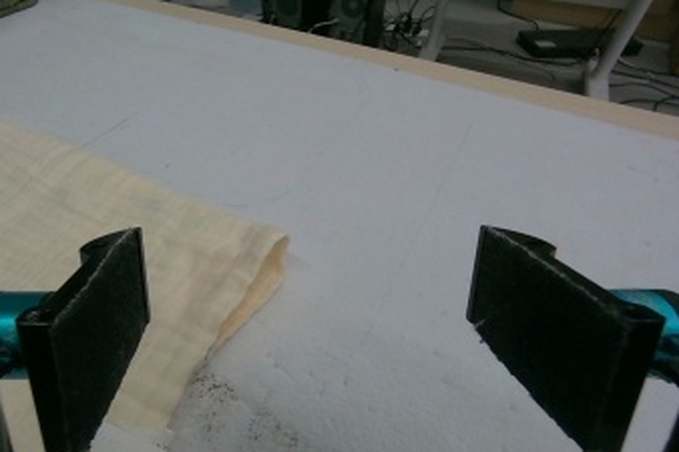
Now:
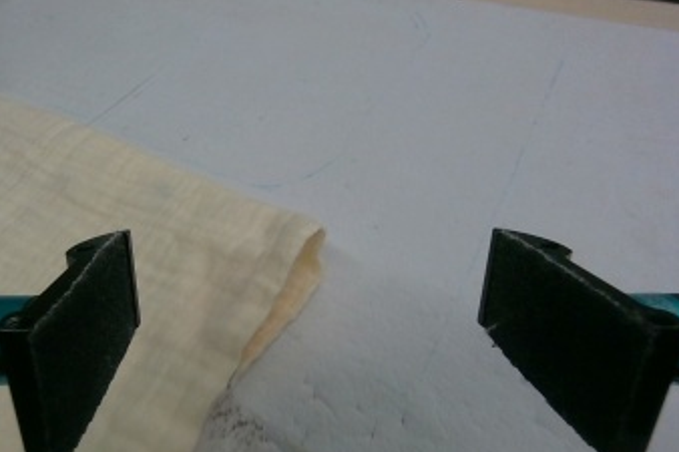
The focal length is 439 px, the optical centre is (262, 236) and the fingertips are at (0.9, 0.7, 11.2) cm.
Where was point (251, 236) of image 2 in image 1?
[229, 241]
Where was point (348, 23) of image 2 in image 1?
[305, 81]
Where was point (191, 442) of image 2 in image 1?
[176, 397]
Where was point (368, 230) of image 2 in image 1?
[320, 242]
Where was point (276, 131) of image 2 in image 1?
[247, 162]
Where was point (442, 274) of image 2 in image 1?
[377, 276]
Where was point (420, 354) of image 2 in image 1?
[359, 334]
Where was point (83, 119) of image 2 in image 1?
[76, 144]
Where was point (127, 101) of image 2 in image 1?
[118, 131]
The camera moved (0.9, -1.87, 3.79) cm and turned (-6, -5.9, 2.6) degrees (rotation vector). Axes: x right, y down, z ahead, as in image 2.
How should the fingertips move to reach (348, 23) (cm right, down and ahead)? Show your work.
In image 1: (305, 81)
Lens distortion: small
Corrected for the turn = (305, 81) rotated by (6, 5.9, -2.6) degrees = (346, 21)
Parallax in x = 346 - 348 = -2 px, too small to triangulate
Depth ~ 27.7 cm
Right of the camera ~ 5.5 cm
Down from the camera ~ -13.6 cm
From the fingertips = (right, down, depth) - fingertips = (5.5, -13.6, 27.7) - (0.9, 0.7, 11.2) = (4.6, -14.3, 16.5) cm
Between the fingers? no
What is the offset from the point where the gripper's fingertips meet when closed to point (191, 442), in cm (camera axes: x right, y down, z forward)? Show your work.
In image 1: (176, 397)
Lens distortion: small
Corrected for the turn = (176, 397) rotated by (6, 5.9, -2.6) degrees = (230, 347)
Parallax in y = 347 - 442 = -95 px
Pixels from centre = 347 - 236 = 111 px
Depth = (focal length * move down - pixels from centre * move ahead) / parallax = (439 * (-1.87) - 111 * 3.79) / (-95) = (-820.93 - 420.69) / (-95) = -1241.62 / (-95) = 13.1 cm
Right of the camera = (x - centre x) * depth / focal length = (191 - 262) * 13.1 / 439 = -2.1 cm
Down from the camera = (y - centre y) * depth / focal length = (442 - 236) * 13.1 / 439 = 6.1 cm
From the fingertips = (right, down, depth) - fingertips = (-2.1, 6.1, 13.1) - (0.9, 0.7, 11.2) = (-3.0, 5.4, 1.9) cm
Between the fingers? no
